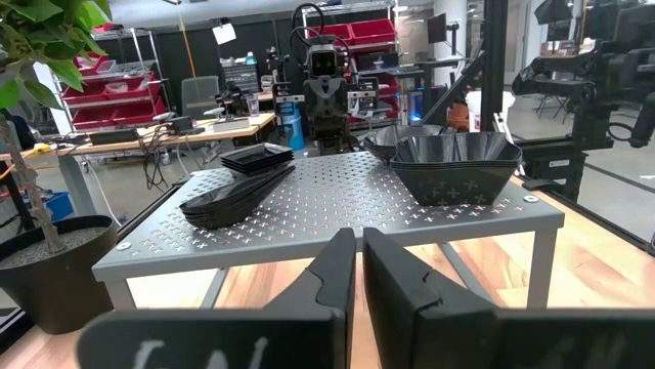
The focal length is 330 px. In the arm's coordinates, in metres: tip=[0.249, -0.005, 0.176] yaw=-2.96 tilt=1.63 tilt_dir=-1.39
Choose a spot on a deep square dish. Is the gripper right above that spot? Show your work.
Deep square dish: at (456, 163)
Spot straight below the gripper: below the image
Error right in the image ≈ 0.075 m
Error up in the image ≈ 0.120 m
Image right, in the arm's axes = (cos(yaw), sin(yaw)) = (cos(-2.96), sin(-2.96)) = (-0.984, -0.181)
Image up, in the arm's axes = (-sin(yaw), cos(yaw)) = (0.181, -0.984)
Move = error right × image right + error up × image up = 0.075 × (-0.984, -0.181) + 0.120 × (0.181, -0.984) = (-0.052, -0.132) m
Goal = tip + move = (0.249, -0.005) + (-0.052, -0.132) = (0.197, -0.137) m
Distance to move = √((-0.052)² + (-0.132)²) = 0.142 m
Lined up (within 0.02 m)? 0.142 ≥ 0.02, so no
